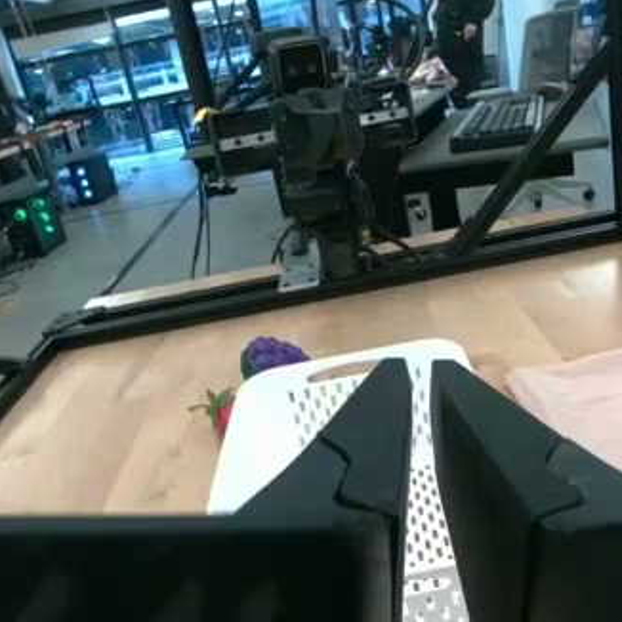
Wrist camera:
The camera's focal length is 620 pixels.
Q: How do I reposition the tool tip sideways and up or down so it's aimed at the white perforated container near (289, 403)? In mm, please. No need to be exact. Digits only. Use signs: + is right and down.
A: (-64, 166)
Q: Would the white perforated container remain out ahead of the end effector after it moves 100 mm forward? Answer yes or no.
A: yes
